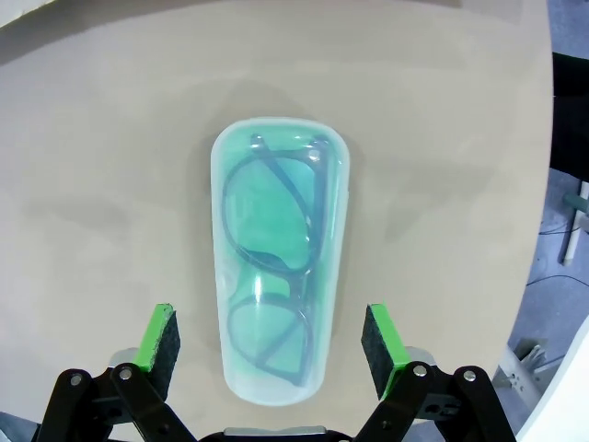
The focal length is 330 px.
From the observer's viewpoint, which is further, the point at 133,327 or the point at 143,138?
the point at 133,327

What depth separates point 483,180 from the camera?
6.80 inches

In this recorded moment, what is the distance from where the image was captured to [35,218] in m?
0.162

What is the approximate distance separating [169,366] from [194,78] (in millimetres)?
127

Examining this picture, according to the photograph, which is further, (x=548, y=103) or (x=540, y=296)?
(x=540, y=296)

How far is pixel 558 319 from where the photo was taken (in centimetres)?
146.8

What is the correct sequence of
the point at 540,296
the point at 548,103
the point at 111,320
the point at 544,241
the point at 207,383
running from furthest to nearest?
the point at 540,296
the point at 544,241
the point at 207,383
the point at 111,320
the point at 548,103

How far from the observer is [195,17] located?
0.131 m

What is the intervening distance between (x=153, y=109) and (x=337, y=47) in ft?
0.309

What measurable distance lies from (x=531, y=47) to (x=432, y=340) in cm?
20.8

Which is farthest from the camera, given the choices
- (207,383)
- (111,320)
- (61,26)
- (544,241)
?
(544,241)

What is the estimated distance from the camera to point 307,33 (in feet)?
0.455

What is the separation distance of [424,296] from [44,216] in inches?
9.63

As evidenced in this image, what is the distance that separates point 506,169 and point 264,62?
15.1cm

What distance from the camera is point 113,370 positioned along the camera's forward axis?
3.44 inches

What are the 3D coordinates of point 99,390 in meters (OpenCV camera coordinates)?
(-0.060, 0.050, 0.082)

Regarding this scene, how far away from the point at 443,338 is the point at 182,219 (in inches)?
7.63

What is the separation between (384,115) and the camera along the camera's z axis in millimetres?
156

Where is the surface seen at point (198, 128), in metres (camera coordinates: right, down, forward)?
(-0.047, -0.048, 0.153)

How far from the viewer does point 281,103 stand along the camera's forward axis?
151 mm

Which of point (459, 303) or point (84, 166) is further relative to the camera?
point (459, 303)

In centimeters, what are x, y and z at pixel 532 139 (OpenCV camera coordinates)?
(14.7, -5.5, 16.4)

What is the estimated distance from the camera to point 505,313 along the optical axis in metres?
0.216
